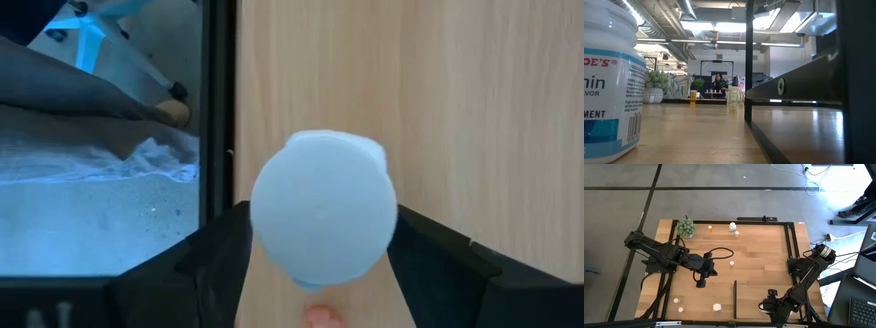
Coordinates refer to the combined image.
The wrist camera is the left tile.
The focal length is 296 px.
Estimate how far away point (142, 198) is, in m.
1.102
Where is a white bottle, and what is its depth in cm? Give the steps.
Pixel: (324, 214)
Edge pixels: (252, 224), (394, 189)
Size in the image = √((394 - 252)² + (224 - 189)²) = 146 px
Actual size ≈ 3.6 cm
Depth = focal length · actual size / size in the image = 296 · 3.6 / 146 = 7.3 cm
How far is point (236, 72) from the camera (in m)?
0.178
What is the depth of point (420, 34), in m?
0.151
